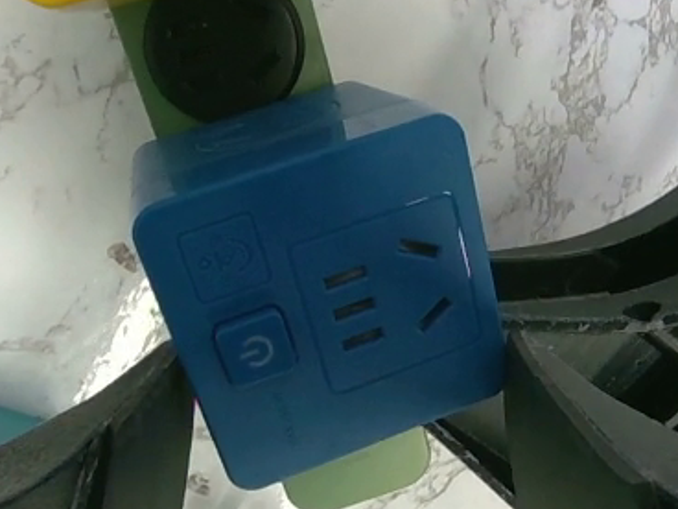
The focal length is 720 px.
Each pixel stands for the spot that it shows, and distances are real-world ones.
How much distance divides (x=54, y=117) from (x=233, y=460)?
114mm

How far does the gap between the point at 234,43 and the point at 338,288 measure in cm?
7.0

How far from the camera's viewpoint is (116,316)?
21.8 cm

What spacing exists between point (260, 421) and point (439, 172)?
0.05 meters

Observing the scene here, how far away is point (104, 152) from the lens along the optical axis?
203mm

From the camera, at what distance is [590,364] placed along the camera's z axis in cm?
19.1

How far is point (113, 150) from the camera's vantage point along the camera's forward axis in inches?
8.04

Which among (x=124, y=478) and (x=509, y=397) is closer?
(x=124, y=478)

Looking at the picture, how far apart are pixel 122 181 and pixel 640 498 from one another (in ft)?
0.55

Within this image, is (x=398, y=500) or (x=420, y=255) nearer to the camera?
(x=420, y=255)

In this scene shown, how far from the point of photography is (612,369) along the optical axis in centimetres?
19.2

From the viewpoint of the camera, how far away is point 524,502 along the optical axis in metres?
0.13

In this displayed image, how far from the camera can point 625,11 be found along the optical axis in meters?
0.27

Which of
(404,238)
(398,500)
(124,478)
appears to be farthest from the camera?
(398,500)

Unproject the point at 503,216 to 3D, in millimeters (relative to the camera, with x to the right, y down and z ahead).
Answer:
(63, -14, 273)

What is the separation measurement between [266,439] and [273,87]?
3.15 inches

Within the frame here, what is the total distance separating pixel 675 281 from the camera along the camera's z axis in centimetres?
18.8

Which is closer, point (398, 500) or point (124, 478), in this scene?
point (124, 478)

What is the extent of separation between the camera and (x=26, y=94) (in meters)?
0.19

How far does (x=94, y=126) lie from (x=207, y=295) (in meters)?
0.10

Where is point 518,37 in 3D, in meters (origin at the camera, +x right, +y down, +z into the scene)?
(0.063, -0.076, 0.253)

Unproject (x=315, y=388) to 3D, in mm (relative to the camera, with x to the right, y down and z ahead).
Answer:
(-4, 24, 129)

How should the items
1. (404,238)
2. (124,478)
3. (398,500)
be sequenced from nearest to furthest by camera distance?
(124,478) → (404,238) → (398,500)
